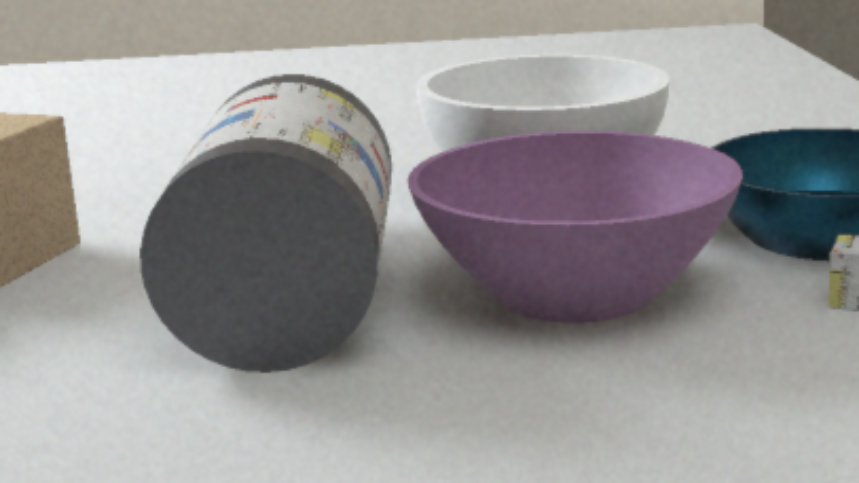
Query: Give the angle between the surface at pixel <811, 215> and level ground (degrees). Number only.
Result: 72
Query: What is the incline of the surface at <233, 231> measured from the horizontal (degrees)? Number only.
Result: 90
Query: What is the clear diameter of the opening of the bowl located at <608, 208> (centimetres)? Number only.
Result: 10.5
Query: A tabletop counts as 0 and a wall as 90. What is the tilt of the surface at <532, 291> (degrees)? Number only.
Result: 50
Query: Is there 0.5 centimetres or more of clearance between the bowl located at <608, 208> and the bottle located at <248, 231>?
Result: Yes
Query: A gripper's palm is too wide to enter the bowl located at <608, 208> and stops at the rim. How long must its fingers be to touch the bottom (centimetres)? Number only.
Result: 4.1
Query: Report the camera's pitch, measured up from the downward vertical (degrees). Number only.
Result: 71
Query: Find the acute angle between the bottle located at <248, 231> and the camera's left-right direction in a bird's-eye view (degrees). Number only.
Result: 89
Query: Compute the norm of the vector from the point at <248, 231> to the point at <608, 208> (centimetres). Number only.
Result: 15.0
